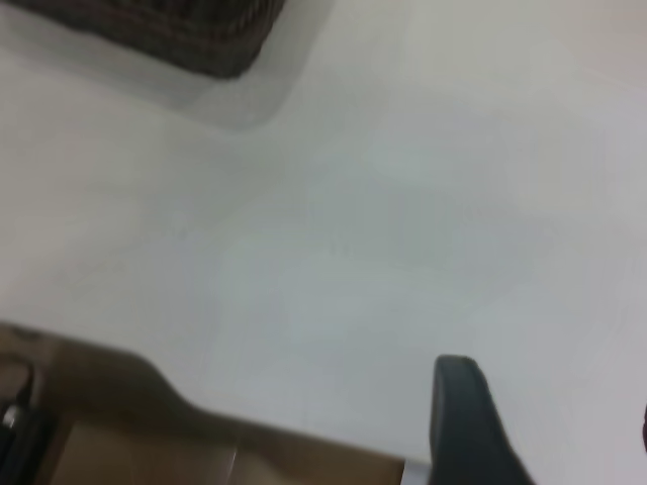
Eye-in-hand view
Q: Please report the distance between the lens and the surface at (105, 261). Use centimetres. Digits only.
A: 43.6
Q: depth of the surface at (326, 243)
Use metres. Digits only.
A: 0.443
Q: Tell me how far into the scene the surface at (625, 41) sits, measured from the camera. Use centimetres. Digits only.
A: 50.6
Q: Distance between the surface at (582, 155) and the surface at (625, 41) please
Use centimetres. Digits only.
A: 11.6
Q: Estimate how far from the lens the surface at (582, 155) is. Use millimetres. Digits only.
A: 470
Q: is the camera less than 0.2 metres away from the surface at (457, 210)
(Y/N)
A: N
